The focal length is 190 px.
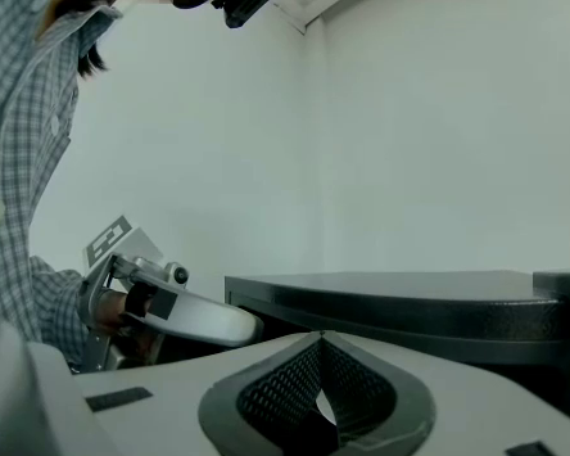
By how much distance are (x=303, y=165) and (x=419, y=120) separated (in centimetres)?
51.2

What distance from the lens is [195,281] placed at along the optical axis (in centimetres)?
58.6

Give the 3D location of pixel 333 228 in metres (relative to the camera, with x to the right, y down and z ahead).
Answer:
(0.183, -0.001, 0.725)

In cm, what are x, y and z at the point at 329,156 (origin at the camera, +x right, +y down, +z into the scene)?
(18.2, -31.1, 79.4)

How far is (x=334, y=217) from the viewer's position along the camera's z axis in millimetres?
727

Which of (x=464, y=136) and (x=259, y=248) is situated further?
(x=259, y=248)

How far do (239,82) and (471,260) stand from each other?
3.566ft

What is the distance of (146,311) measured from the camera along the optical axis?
11.8 centimetres

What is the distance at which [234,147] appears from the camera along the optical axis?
722 mm

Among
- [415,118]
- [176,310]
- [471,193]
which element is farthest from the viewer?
[415,118]

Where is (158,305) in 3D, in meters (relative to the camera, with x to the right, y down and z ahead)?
(-0.090, 0.051, 0.121)

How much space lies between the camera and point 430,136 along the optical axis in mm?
482

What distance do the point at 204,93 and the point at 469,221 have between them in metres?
1.007

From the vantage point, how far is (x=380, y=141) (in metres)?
0.623

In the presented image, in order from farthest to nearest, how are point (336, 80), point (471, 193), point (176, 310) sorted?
1. point (336, 80)
2. point (471, 193)
3. point (176, 310)

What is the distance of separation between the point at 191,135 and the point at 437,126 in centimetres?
82.2

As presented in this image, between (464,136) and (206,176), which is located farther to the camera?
(206,176)

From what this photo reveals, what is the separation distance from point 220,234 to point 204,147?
31.4cm

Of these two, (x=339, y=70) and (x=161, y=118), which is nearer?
(x=161, y=118)

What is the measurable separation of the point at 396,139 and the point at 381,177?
15.1 cm

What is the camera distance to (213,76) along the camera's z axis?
0.714 metres

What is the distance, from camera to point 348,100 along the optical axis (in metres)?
0.766

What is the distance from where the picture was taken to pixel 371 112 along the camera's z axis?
0.669m
